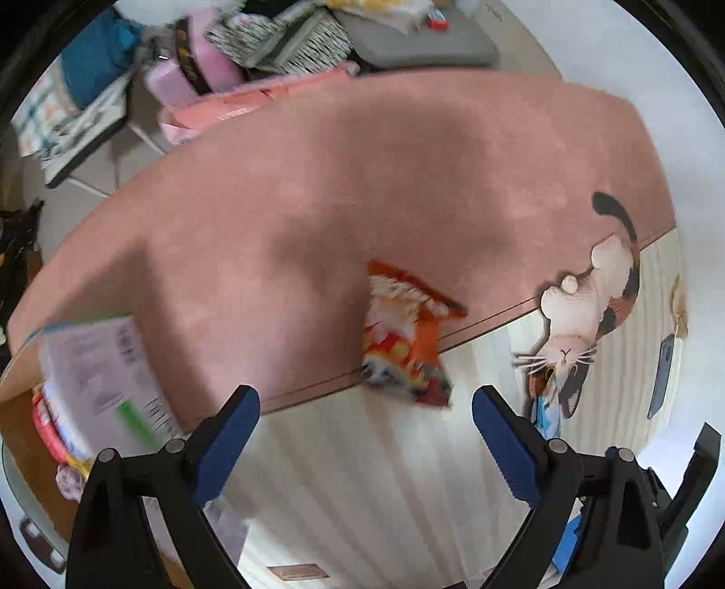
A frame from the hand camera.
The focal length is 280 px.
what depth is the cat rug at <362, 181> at 0.191 meters
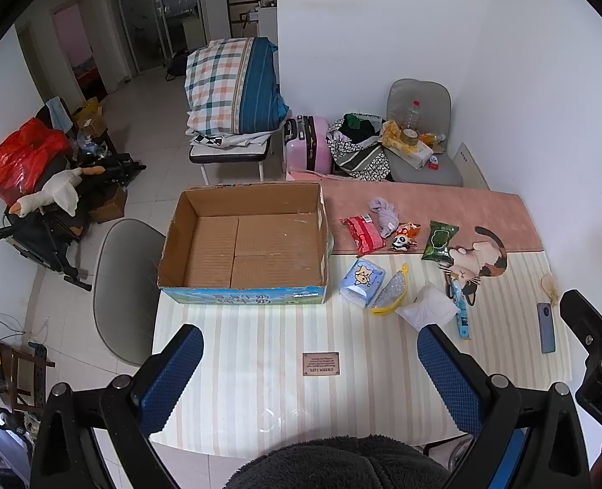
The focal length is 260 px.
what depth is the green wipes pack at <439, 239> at 0.597 meters
